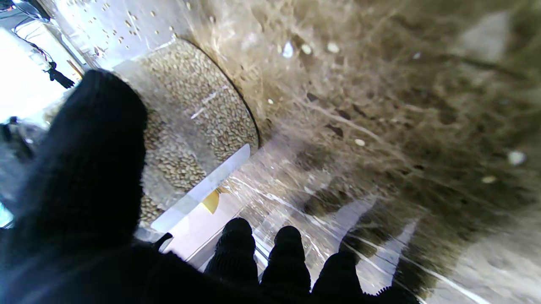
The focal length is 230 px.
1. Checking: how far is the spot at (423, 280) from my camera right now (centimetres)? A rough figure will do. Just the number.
11
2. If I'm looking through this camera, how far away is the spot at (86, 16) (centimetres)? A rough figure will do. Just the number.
24
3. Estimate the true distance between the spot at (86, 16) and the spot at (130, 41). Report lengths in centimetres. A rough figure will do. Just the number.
11
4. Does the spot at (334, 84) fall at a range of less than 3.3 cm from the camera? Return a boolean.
false
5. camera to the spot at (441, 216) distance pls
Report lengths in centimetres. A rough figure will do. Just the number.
8
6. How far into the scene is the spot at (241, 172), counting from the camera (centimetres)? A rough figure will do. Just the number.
22
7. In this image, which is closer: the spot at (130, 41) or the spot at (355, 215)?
spot at (355, 215)
